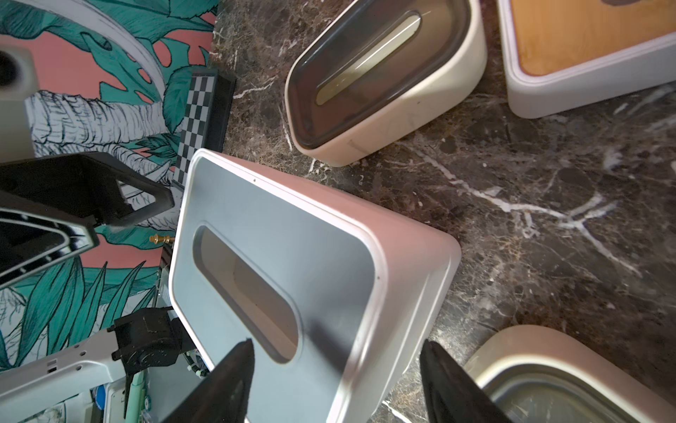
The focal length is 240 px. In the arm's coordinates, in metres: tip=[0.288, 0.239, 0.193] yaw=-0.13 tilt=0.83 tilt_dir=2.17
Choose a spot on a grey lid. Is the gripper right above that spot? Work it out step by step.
Grey lid: at (371, 18)
Going straight down, the gripper lands at: (337, 352)
Gap right in the image ~ -0.032 m (measured parallel to the ground, though from here the point appears right of the landing spot)
Gap up in the image ~ 0.240 m
Image right, in the arm's axes = (cos(yaw), sin(yaw)) = (cos(-0.13), sin(-0.13)) = (0.992, -0.130)
Image up, in the arm's axes = (-sin(yaw), cos(yaw)) = (0.130, 0.992)
Move = gap right * image right + gap up * image up = -0.032 * (0.992, -0.130) + 0.240 * (0.130, 0.992) = (-0.001, 0.242) m
New position = tip + move = (0.288, 0.239) + (-0.001, 0.242) = (0.287, 0.481) m
Length of the move = sqrt((-0.001)**2 + 0.242**2) = 0.242 m
Lined up (within 0.02 m)? 0.242 >= 0.02, so no
